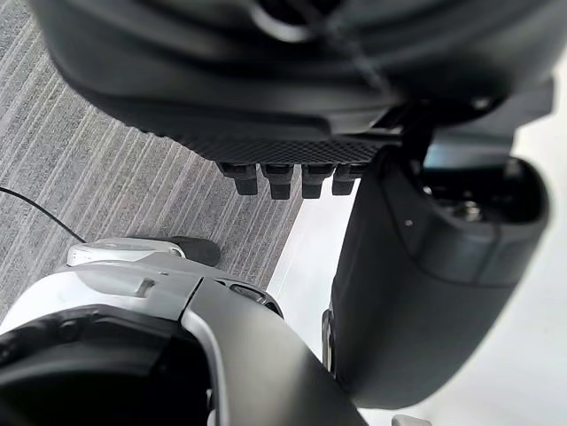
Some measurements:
Operator: Report the depth difference of the grey floor @ [107, 177] with respect to the spot at [280, 385]. (in centimeters)
Robot: around 49 cm
Operator: the depth at the spot at [281, 154] (centimeters)?
Robot: around 8 cm
Operator: The spot at [112, 345] closer than the spot at [29, 260]? Return a boolean.
Robot: true
Operator: From the camera, how far is the spot at [368, 350] (centimeters)?
Robot: around 6 cm
Operator: Tell me how far into the scene the spot at [227, 141] sits, measured from the camera. (in centimeters)
Robot: around 7 cm
Operator: Where along the depth axis is the spot at [361, 395], counting from the camera (centimeters)?
Robot: around 7 cm
